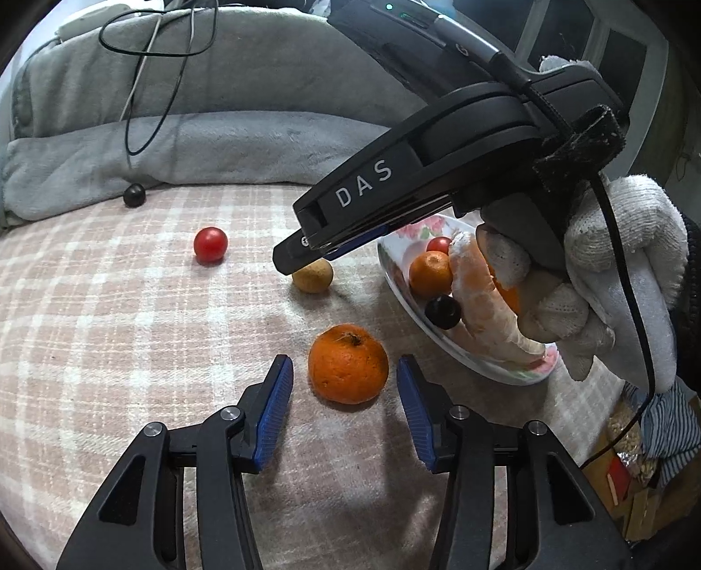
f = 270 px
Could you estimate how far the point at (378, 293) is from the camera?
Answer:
20.0 centimeters
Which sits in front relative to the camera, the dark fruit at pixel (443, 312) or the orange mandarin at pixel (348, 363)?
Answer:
the orange mandarin
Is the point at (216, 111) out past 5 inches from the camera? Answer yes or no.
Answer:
yes
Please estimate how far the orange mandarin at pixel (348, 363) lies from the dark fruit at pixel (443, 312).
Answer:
7.8 centimeters
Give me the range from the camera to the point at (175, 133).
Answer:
19.1 centimeters
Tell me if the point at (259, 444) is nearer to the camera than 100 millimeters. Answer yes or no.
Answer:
yes
